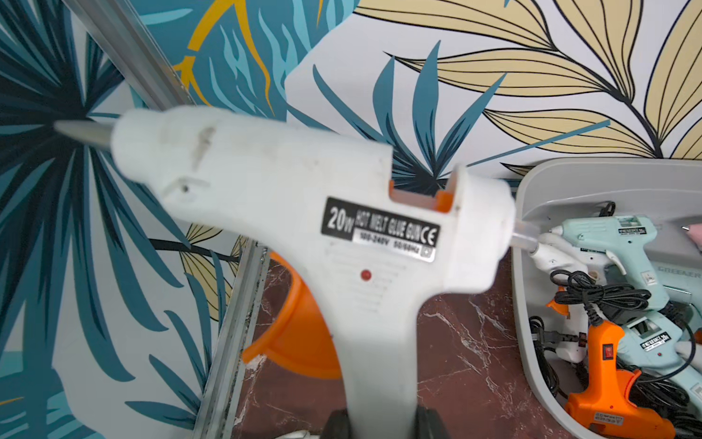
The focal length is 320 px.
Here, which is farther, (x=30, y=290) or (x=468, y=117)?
(x=468, y=117)

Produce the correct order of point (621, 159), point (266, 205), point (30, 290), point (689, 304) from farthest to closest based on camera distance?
point (621, 159), point (689, 304), point (30, 290), point (266, 205)

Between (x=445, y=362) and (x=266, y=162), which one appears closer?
(x=266, y=162)

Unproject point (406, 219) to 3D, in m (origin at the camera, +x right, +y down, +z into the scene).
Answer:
(0.014, 0.000, 0.077)

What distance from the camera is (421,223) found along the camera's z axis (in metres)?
0.077

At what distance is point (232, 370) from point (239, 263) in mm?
177

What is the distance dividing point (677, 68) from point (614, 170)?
12.5 centimetres

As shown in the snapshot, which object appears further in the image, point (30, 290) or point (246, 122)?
point (30, 290)

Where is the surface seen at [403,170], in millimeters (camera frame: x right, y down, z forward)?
(80, -67, 471)

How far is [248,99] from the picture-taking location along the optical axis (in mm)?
409

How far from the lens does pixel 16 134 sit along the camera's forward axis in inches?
10.67

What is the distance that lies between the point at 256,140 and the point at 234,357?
1.475 feet

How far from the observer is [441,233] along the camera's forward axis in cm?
7.6

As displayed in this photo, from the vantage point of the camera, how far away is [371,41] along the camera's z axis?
13.13 inches

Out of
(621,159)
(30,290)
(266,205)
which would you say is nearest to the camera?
(266,205)

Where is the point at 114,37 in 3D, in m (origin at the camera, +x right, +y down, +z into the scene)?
(-0.223, -0.161, 0.338)

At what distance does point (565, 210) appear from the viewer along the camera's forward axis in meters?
0.450

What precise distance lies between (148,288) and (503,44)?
1.499ft

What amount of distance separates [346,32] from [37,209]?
0.302 m

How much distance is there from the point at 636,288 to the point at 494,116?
0.251 meters

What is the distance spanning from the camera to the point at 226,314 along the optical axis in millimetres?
521

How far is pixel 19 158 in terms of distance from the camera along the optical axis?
0.891 feet

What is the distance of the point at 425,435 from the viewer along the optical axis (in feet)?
0.244
